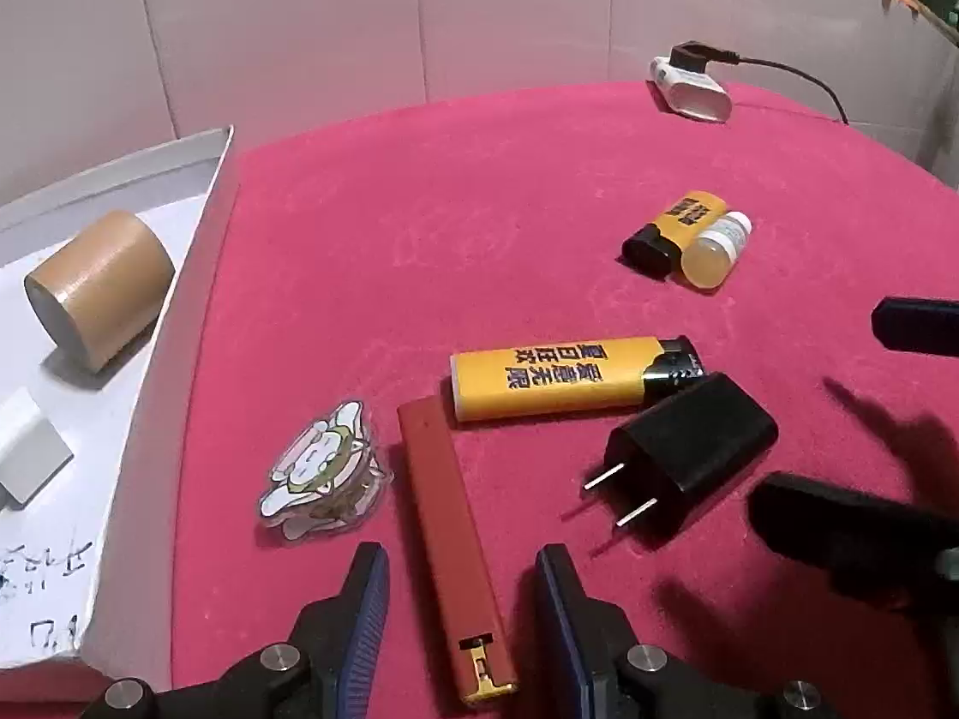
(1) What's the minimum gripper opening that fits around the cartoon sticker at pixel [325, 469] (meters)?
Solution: about 0.035 meters
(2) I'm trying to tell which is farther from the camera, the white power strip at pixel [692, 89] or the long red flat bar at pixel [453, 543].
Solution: the white power strip
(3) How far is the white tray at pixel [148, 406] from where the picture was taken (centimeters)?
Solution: about 12.4 centimeters
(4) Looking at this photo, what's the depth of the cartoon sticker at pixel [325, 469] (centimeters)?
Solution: about 13.2 centimeters
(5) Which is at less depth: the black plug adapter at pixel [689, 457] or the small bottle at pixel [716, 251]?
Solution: the black plug adapter
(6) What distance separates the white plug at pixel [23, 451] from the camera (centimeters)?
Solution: about 12.9 centimeters
